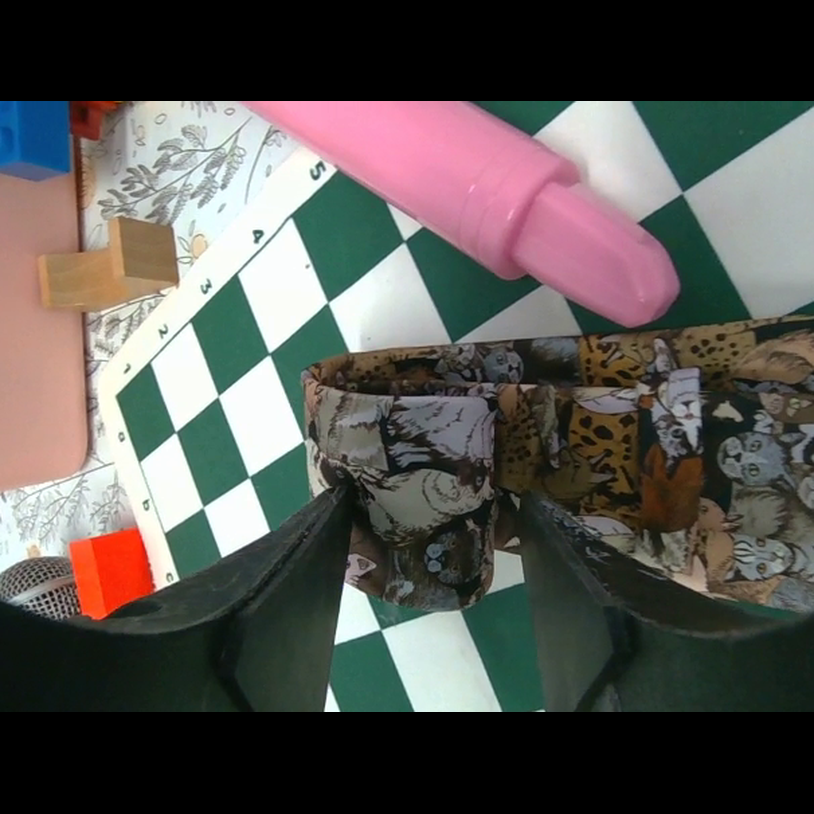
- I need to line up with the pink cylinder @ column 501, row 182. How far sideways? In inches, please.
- right by 0.6 in
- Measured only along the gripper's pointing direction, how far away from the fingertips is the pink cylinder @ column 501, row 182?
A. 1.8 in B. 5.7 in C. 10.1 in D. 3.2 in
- A
